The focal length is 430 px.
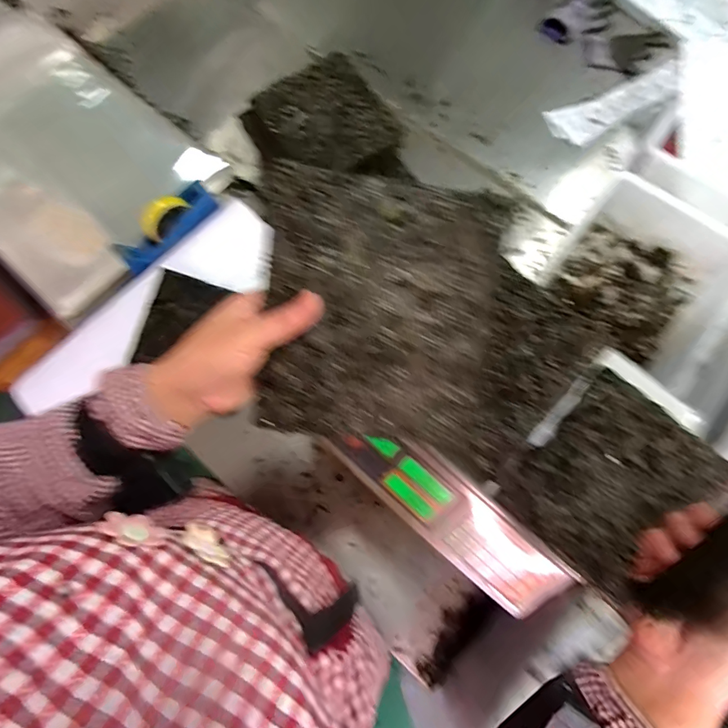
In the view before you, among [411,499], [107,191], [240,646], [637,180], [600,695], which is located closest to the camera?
[240,646]

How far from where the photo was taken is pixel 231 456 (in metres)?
0.715

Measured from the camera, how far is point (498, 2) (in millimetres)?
1344

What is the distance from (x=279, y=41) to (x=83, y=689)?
5.532 feet

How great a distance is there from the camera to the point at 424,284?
1.090ft

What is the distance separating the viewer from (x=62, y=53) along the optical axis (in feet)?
3.503

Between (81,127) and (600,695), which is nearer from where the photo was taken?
(600,695)

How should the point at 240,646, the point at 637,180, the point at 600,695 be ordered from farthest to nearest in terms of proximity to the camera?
the point at 637,180, the point at 600,695, the point at 240,646

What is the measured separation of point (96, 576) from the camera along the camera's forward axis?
0.800 ft

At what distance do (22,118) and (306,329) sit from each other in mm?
1035

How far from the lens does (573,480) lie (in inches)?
17.85

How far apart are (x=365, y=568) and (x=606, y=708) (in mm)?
424

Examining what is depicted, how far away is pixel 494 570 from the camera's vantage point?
1.641ft

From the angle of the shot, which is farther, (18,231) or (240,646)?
(18,231)

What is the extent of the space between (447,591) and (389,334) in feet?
1.691

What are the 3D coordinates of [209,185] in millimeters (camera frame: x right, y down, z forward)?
(-313, -361, 870)

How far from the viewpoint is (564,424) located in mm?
467

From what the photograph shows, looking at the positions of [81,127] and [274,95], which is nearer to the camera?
[274,95]

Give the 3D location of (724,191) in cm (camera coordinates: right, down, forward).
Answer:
(69.5, -33.2, 82.7)

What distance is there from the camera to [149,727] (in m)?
0.206

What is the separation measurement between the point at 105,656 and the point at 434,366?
0.896ft

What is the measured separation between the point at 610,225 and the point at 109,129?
1.131 m

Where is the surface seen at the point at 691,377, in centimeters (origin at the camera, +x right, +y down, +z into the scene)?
(49.7, 2.0, 65.1)
